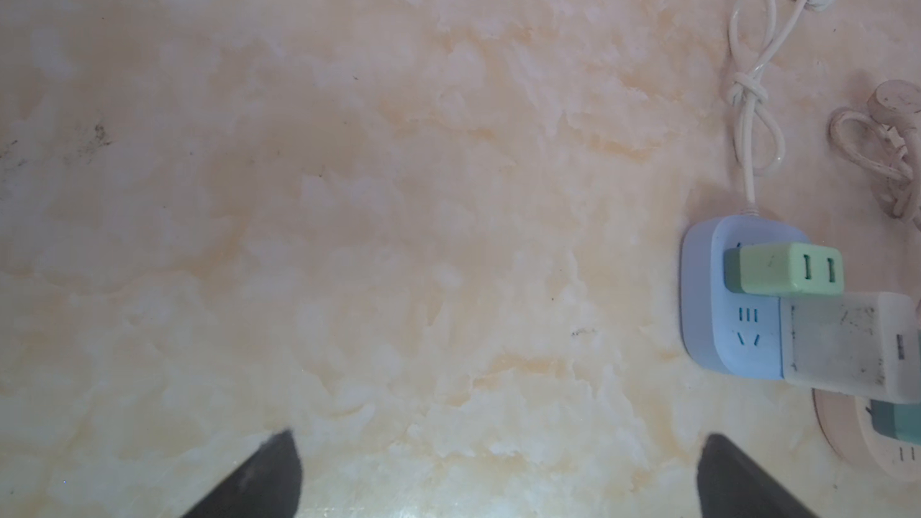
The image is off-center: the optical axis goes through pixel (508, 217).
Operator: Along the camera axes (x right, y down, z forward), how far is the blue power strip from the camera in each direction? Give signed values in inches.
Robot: (5.7, 2.3, 10.2)
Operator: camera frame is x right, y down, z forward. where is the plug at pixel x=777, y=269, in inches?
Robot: (6.1, 1.0, 9.0)
